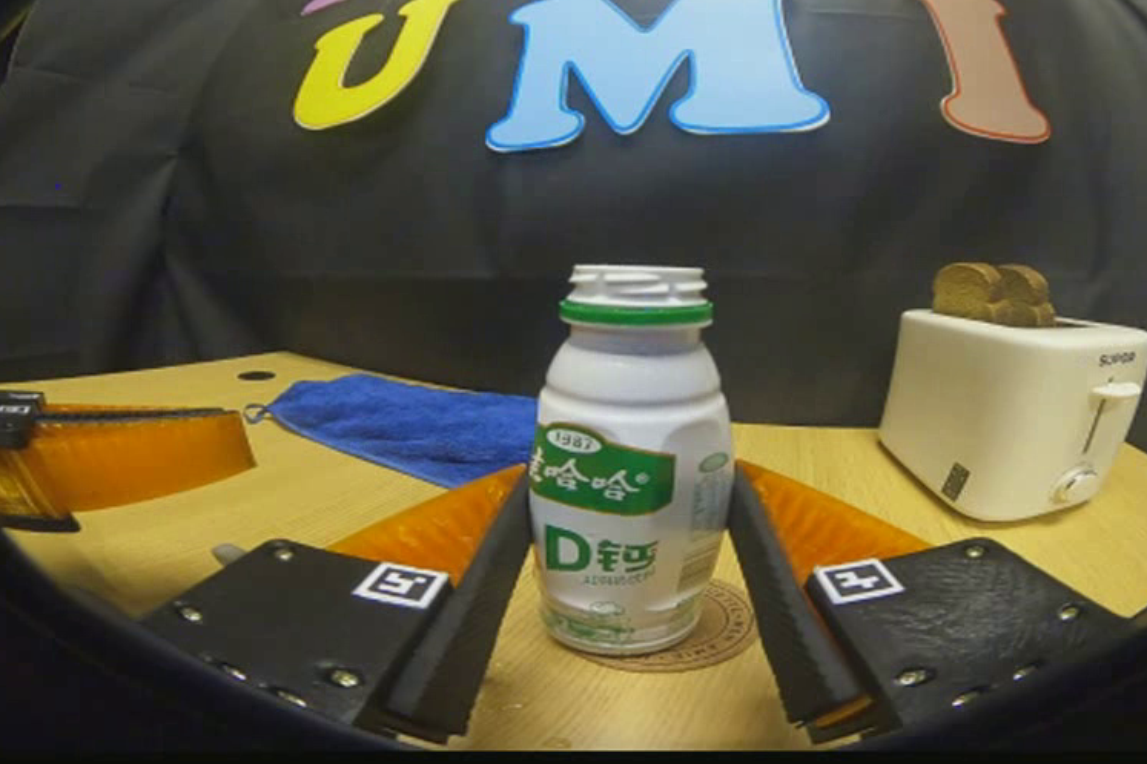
Q: Looking at the picture, what's the actual width of the bottle near x=633, y=425?
A. 1.2 inches
B. 6.5 inches
C. 3.7 inches
D. 2.1 inches
A: D
Q: What distance is there between the white toaster near x=968, y=441 and the round coaster near x=722, y=637?
A. 14.8 inches
B. 2.9 inches
C. 5.0 inches
D. 8.6 inches
A: D
Q: Checking: how far is the white toaster near x=968, y=441 from my camera right now?
A. 4.9 inches
B. 19.1 inches
C. 9.7 inches
D. 37.9 inches
A: C
